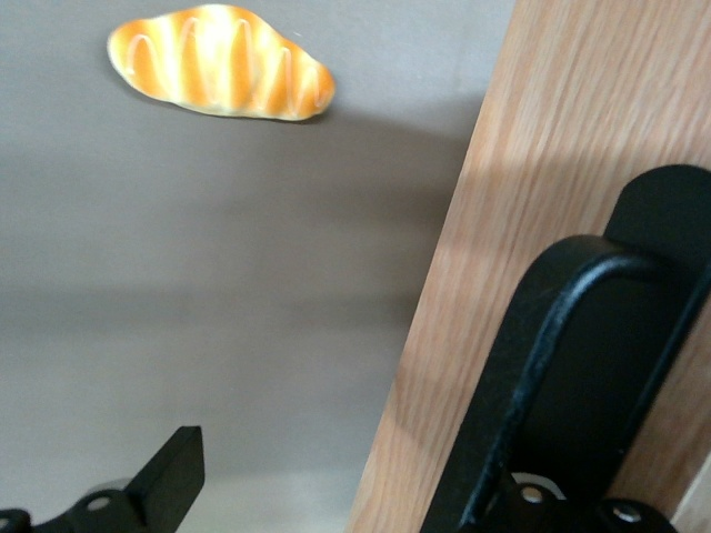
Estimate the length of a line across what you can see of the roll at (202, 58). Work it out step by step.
Actual size ~ 13.1 cm
Edge pixels: (107, 50), (327, 70)
Size in the image = sqrt((327 - 107)**2 + (70 - 50)**2) = 221 px
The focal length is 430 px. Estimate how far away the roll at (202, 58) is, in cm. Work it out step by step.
Distance = focal length * actual size / size in the image = 430 * 13.1 / 221 = 25.5 cm
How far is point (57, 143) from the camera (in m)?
0.270
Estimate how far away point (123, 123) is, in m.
0.278
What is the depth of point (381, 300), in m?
0.390
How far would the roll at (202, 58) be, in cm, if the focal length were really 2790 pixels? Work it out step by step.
Distance = focal length * actual size / size in the image = 2790 * 13.1 / 221 = 165.4 cm
